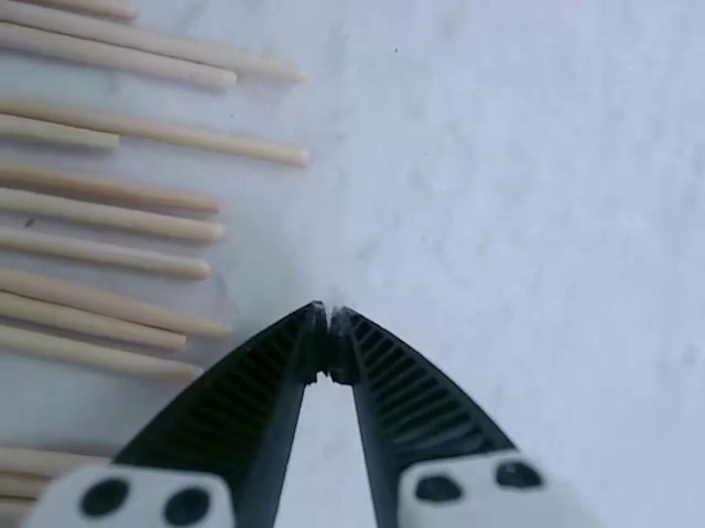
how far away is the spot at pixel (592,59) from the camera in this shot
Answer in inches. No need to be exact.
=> 7
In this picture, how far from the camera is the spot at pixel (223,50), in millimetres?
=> 139
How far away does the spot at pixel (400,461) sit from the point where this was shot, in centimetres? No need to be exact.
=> 8
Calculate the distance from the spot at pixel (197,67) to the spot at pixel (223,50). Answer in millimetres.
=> 9
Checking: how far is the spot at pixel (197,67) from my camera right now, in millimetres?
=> 137
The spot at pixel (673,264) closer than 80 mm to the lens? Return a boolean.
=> False
